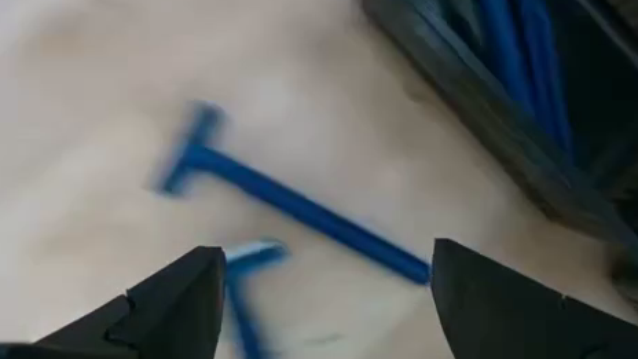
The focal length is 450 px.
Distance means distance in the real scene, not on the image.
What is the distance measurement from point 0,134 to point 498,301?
0.178 metres

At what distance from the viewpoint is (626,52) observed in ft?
0.668

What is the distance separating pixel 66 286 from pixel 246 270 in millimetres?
68

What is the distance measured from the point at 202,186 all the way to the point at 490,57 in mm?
131

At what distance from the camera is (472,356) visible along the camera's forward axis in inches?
3.52

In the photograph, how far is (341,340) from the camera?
0.176m

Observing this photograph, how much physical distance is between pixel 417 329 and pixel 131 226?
0.120 m

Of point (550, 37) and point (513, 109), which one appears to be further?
point (550, 37)

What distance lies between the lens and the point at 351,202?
18.2cm

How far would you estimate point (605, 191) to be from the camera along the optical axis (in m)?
0.188

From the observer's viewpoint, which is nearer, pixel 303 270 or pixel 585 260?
pixel 303 270

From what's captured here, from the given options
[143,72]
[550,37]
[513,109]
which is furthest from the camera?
[550,37]

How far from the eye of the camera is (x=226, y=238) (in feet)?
0.564

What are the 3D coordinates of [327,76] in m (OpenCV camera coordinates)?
(0.003, -0.043, 0.187)

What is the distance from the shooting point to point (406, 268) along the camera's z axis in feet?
0.594

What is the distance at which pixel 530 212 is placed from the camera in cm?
19.5

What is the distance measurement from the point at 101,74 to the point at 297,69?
0.079 meters

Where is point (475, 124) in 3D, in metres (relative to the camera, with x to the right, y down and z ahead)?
(0.063, -0.022, 0.186)

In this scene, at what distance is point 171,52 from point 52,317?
0.365ft

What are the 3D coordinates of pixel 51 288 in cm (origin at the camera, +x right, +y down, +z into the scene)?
(-10.0, 4.1, 15.9)

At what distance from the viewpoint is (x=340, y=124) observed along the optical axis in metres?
0.185

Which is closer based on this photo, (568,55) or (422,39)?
(422,39)

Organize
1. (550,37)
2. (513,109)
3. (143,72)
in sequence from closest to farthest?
(513,109) → (143,72) → (550,37)
